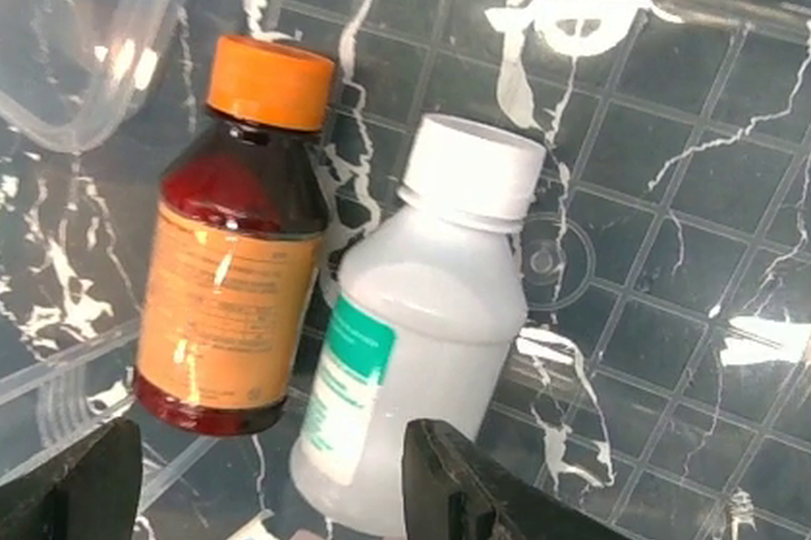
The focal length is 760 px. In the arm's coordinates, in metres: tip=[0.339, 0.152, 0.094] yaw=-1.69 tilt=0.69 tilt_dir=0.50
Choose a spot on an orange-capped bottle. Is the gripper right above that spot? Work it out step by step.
Orange-capped bottle: at (244, 213)
Spot straight below the gripper: (342, 369)
Gap right in the image: about -0.025 m
Gap up in the image: about 0.036 m
Image right, in the arm's axes = (cos(yaw), sin(yaw)) = (cos(-1.69), sin(-1.69)) = (-0.119, -0.993)
Image up, in the arm's axes = (-sin(yaw), cos(yaw)) = (0.993, -0.119)
Move = gap right * image right + gap up * image up = -0.025 * (-0.119, -0.993) + 0.036 * (0.993, -0.119) = (0.039, 0.021) m
Target = tip + move = (0.339, 0.152) + (0.039, 0.021) = (0.378, 0.173) m
Distance to move = sqrt(0.039^2 + 0.021^2) = 0.044 m
Lined up (within 0.02 m)? 0.044 >= 0.02, so no
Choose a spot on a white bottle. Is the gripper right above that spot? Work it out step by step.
White bottle: at (429, 315)
Spot straight below the gripper: (342, 369)
Gap right in the image: about 0.021 m
Gap up in the image: about 0.018 m
Image right, in the arm's axes = (cos(yaw), sin(yaw)) = (cos(-1.69), sin(-1.69)) = (-0.119, -0.993)
Image up, in the arm's axes = (-sin(yaw), cos(yaw)) = (0.993, -0.119)
Move = gap right * image right + gap up * image up = 0.021 * (-0.119, -0.993) + 0.018 * (0.993, -0.119) = (0.015, -0.023) m
Target = tip + move = (0.339, 0.152) + (0.015, -0.023) = (0.354, 0.129) m
Distance to move = sqrt(0.015^2 + (-0.023)^2) = 0.027 m
Lined up (within 0.02 m)? 0.027 >= 0.02, so no
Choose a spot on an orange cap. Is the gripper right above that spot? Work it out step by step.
Orange cap: at (265, 83)
Spot straight below the gripper: (342, 369)
Gap right in the image: about -0.022 m
Gap up in the image: about 0.065 m
Image right, in the arm's axes = (cos(yaw), sin(yaw)) = (cos(-1.69), sin(-1.69)) = (-0.119, -0.993)
Image up, in the arm's axes = (-sin(yaw), cos(yaw)) = (0.993, -0.119)
Move = gap right * image right + gap up * image up = -0.022 * (-0.119, -0.993) + 0.065 * (0.993, -0.119) = (0.067, 0.014) m
Target = tip + move = (0.339, 0.152) + (0.067, 0.014) = (0.406, 0.166) m
Distance to move = sqrt(0.067^2 + 0.014^2) = 0.068 m
Lined up (within 0.02 m)? 0.068 >= 0.02, so no
